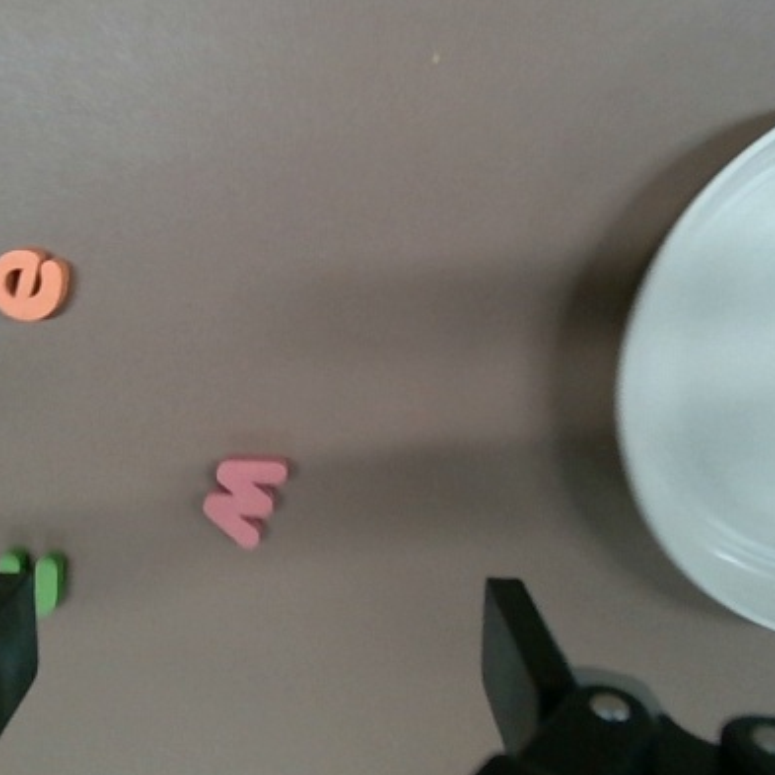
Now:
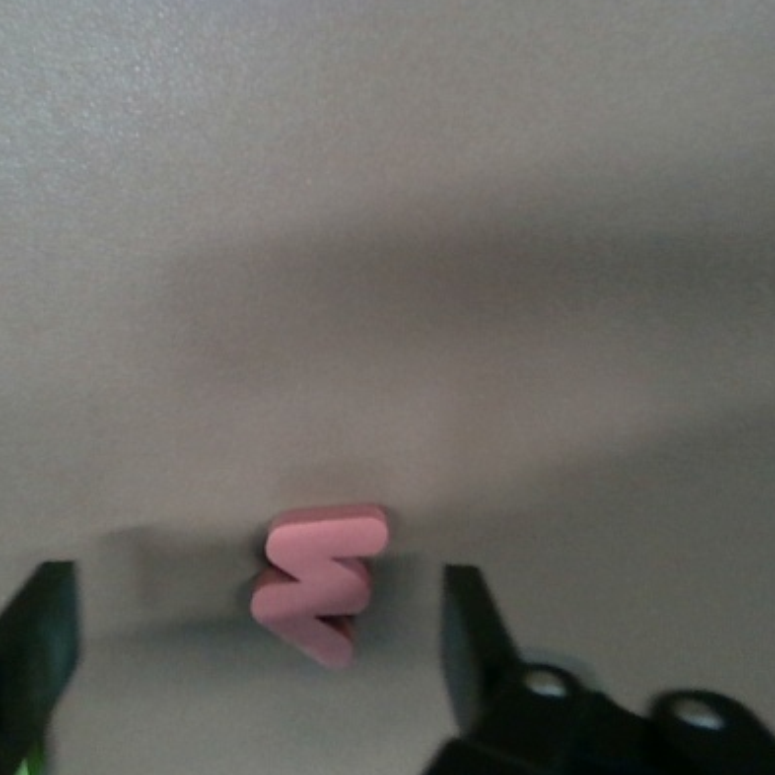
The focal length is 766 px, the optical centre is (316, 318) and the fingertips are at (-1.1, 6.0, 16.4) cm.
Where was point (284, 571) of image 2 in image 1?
[224, 487]
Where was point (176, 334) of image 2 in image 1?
[181, 344]
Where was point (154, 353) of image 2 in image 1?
[166, 354]
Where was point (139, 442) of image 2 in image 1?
[150, 404]
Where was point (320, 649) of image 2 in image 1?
[240, 534]
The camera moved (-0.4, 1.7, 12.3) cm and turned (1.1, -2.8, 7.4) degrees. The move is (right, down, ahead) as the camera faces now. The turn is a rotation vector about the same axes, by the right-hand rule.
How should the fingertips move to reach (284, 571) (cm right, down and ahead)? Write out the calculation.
Match in image 1: (224, 487)
Lens distortion: small
With the camera's turn undone = (224, 487) rotated by (-1.1, 2.8, -7.4) degrees = (285, 510)
Shift in y = 510 - 571 = -61 px
Pixels from centre = 510 - 318 = 192 px
Depth = (focal length * move down - pixels from centre * move ahead) / shift = (766 * 1.7 - 192 * 12.3) / (-61) = (1302.2 - 2361.6) / (-61) = -1059.4 / (-61) = 17.4 cm
Right of the camera = (x - centre x) * depth / focal length = (284 - 316) * 17.4 / 766 = -0.7 cm
Down from the camera = (y - centre y) * depth / focal length = (571 - 318) * 17.4 / 766 = 5.7 cm
Offset = (right, down, depth) - fingertips = (-0.7, 5.7, 17.4) - (-1.1, 6.0, 16.4) = (0.4, -0.3, 1.0) cm
Between the fingers? maybe
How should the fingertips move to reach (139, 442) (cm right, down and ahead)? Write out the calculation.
Match in image 1: (150, 404)
Lens distortion: small
With the camera's turn undone = (150, 404) rotated by (-1.1, 2.8, -7.4) degrees = (202, 436)
Shift in x = 202 - 139 = 63 px
Pixels from centre = 202 - 316 = -114 px
Depth = (focal length * move right - pixels from centre * move ahead) / shift = (766 * (-0.4) - (-114) * 12.3) / 63 = (-306.4 - (-1402.2)) / 63 = 1095.8 / 63 = 17.4 cm
Right of the camera = (x - centre x) * depth / focal length = (139 - 316) * 17.4 / 766 = -4.0 cm
Down from the camera = (y - centre y) * depth / focal length = (442 - 318) * 17.4 / 766 = 2.8 cm
Offset = (right, down, depth) - fingertips = (-4.0, 2.8, 17.4) - (-1.1, 6.0, 16.4) = (-2.9, -3.2, 1.0) cm
Between the fingers? no
